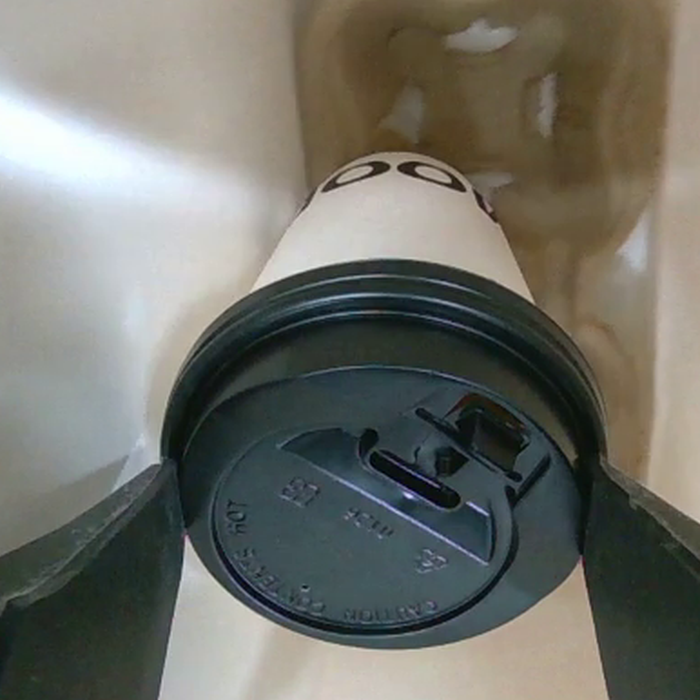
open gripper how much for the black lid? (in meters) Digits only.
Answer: 0.076
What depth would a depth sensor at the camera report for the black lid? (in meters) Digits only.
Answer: 0.134
